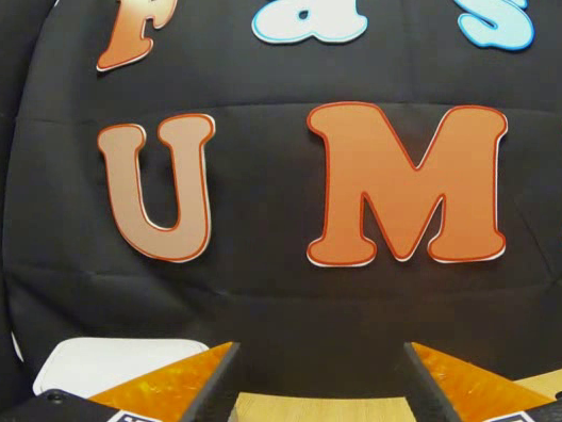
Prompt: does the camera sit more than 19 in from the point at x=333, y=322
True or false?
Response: true

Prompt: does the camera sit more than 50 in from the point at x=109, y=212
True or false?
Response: false

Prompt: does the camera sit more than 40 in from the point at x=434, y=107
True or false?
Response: false

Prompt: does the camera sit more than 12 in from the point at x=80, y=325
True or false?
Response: true

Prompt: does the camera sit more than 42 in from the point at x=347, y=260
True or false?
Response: false

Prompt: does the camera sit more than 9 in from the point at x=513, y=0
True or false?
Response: true

